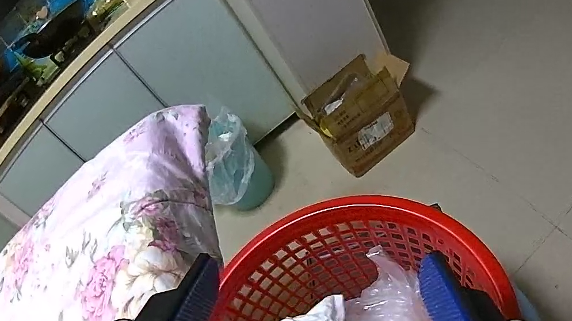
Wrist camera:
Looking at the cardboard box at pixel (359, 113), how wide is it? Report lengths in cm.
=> 29.4 cm.
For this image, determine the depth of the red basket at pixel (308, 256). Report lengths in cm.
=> 25.6 cm.
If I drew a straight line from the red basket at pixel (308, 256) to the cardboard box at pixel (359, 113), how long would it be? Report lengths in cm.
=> 78.5 cm.
